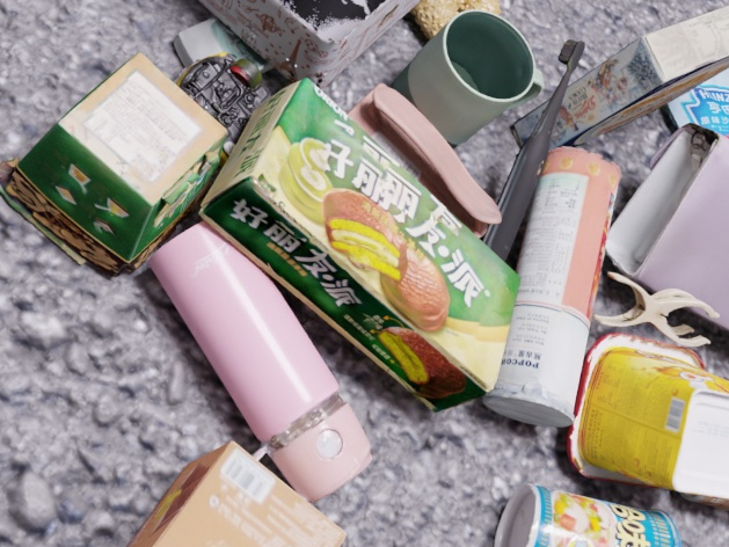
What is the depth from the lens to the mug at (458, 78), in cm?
87.6
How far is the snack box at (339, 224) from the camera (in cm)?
75.9
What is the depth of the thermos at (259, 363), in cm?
72.0
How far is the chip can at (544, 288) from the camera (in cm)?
84.6
